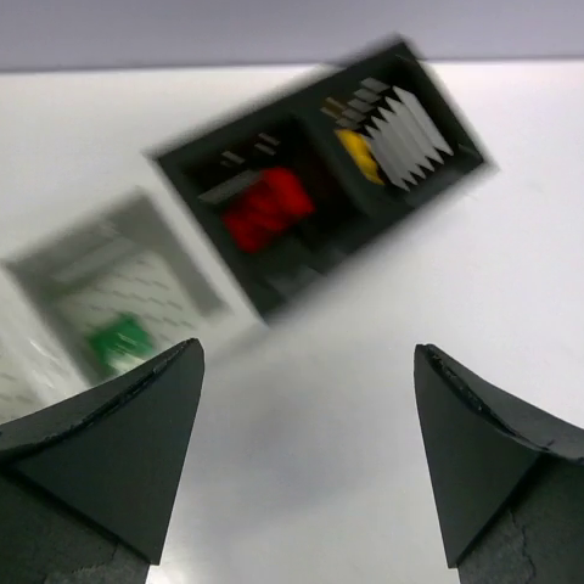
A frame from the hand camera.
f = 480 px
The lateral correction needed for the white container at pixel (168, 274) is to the left.
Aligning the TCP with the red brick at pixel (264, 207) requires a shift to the left.
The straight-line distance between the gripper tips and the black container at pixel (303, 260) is 0.119 metres.
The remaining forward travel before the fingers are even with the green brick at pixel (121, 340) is 0.093 metres.
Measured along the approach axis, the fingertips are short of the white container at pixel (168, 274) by 0.146 metres.
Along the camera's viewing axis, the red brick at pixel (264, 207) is 0.321 metres out.
